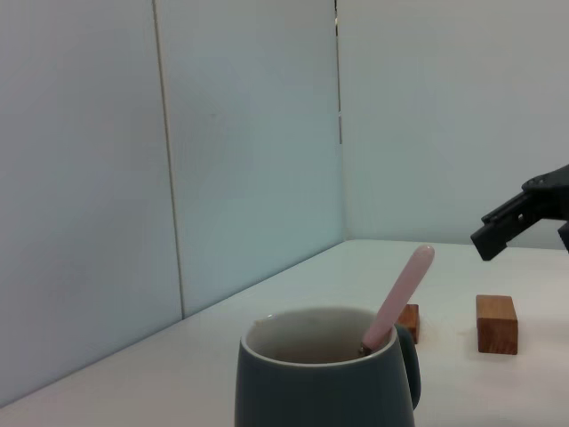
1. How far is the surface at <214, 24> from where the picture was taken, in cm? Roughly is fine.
Approximately 55cm
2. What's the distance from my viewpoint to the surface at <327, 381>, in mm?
Approximately 217mm
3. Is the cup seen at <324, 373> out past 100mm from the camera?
Yes
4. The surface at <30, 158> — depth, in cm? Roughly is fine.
Approximately 40cm
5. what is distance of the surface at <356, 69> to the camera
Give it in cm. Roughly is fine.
Approximately 75cm
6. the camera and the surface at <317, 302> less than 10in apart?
No
